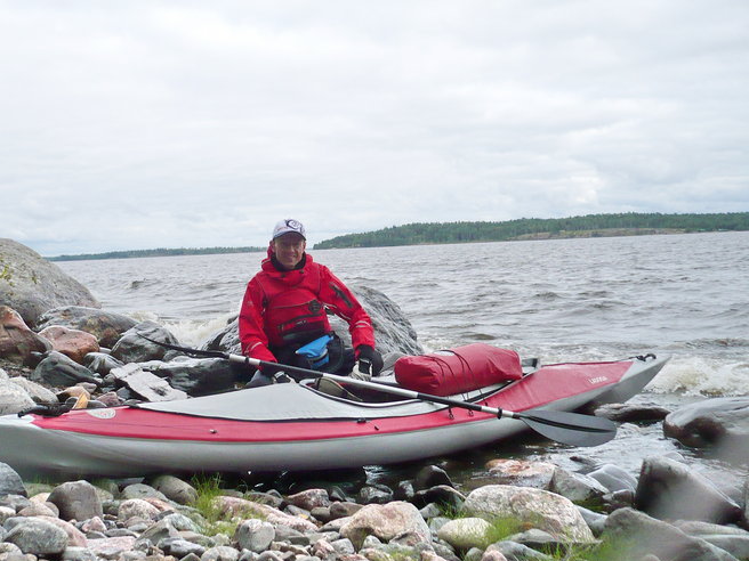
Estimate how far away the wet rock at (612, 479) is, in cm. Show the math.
Edge pixels: (598, 467), (633, 492)
True span ≈ 32.0 cm
Span in pixels = √((633 - 598)² + (492 - 467)²) = 43 px
Focal length ≈ 720 px
Depth = focal length × true span / span in pixels = 720 × 32.0 / 43 = 535.8 cm
